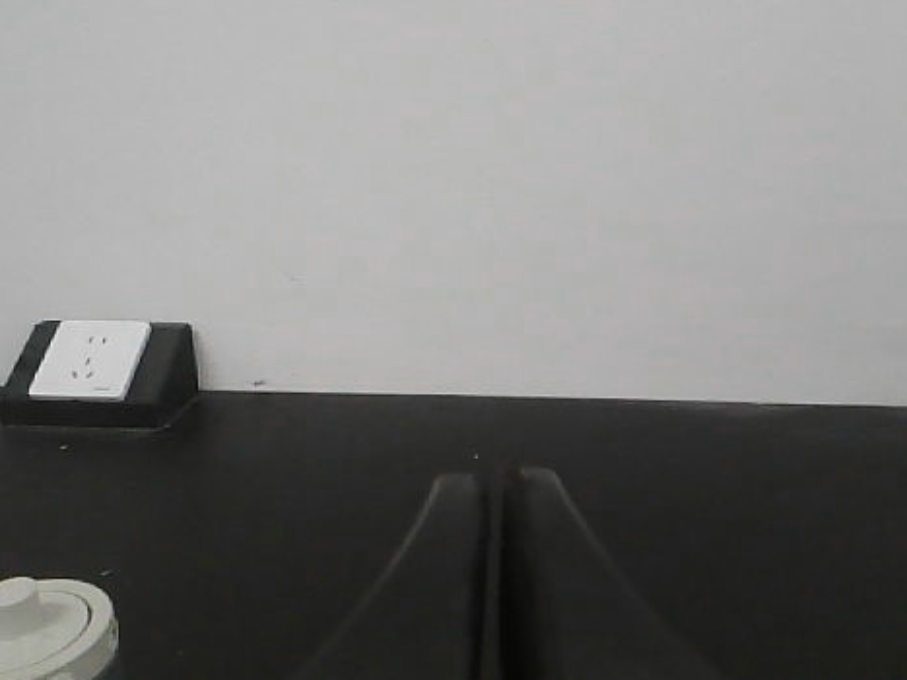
Measure the straight-line distance from the lid seen at (24,646) to the socket seen at (90,362). Report lengths in meters. Digits only. 0.480
Ignore everything else; how wide is the socket seen at (90,362)? Report lengths in meters. Digits only. 0.088
